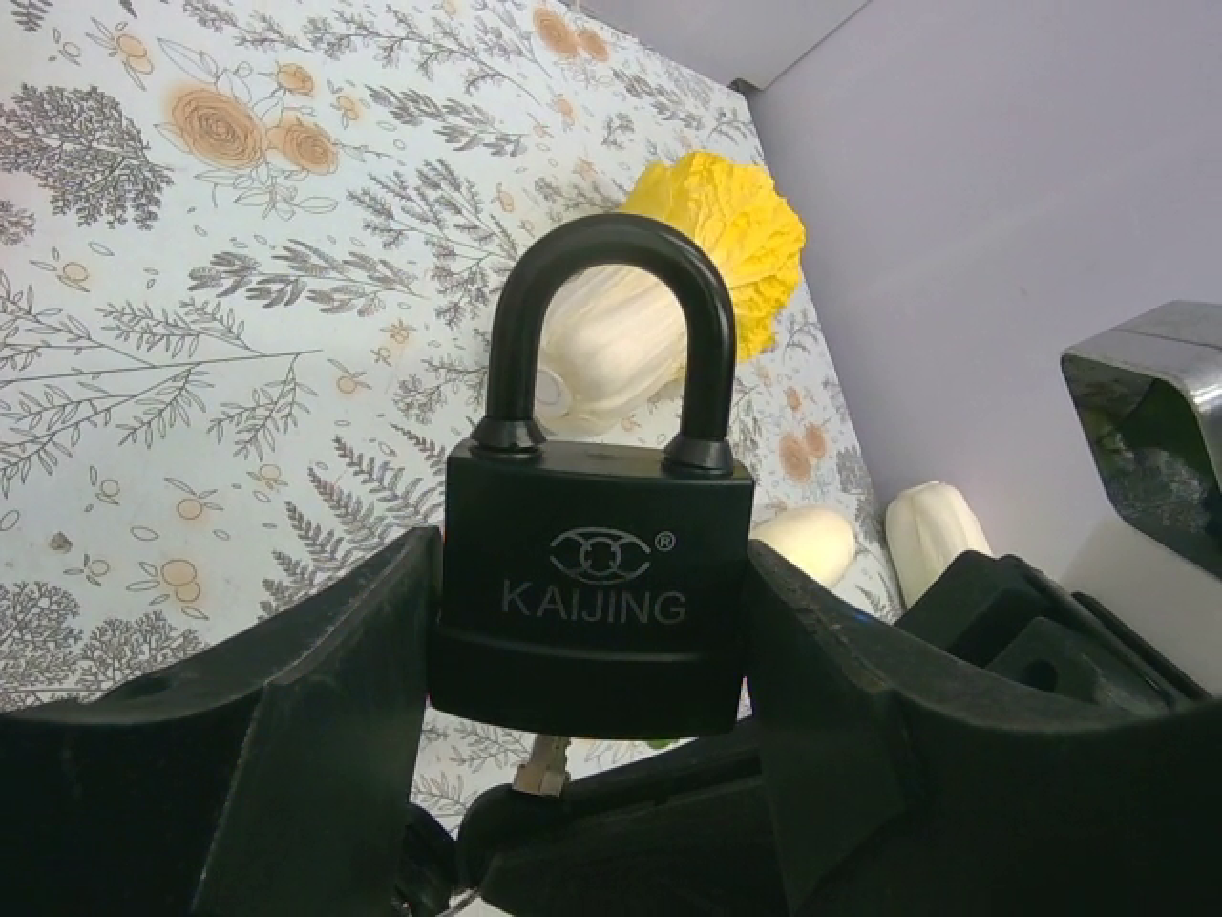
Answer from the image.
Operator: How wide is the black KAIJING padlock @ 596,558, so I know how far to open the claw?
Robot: 5.0 centimeters
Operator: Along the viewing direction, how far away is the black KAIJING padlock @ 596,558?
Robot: 12.1 centimeters
